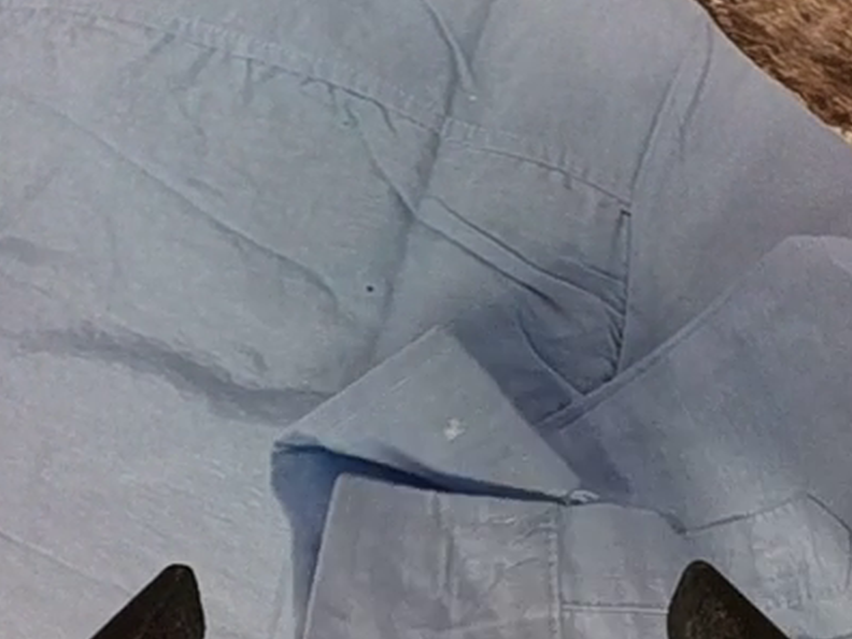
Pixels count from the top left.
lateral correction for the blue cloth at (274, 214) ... Left
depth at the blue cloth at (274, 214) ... 9.4 inches
